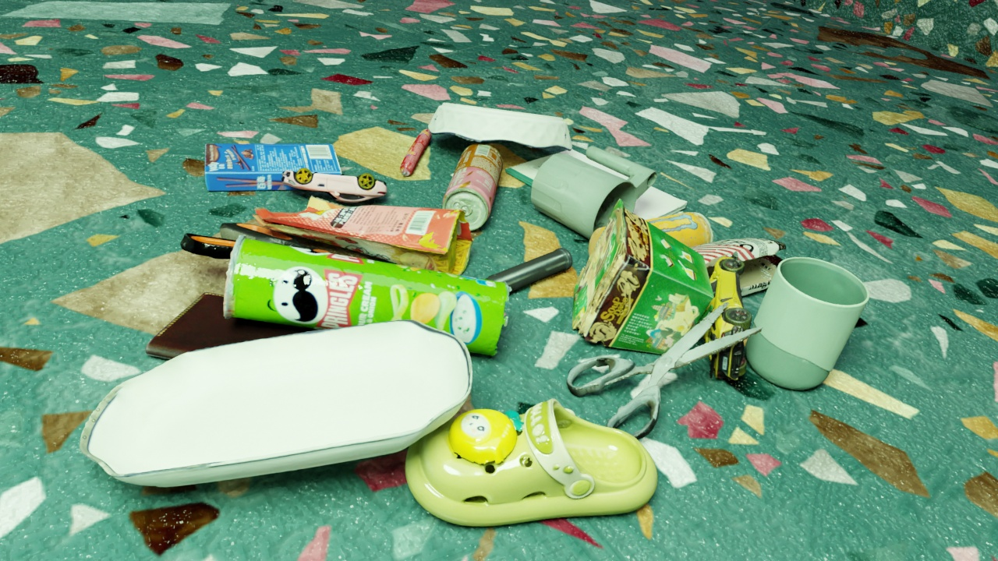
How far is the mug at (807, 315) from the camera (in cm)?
68.7
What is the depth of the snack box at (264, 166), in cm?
88.6
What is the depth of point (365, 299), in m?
0.59
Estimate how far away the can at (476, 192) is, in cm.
88.9
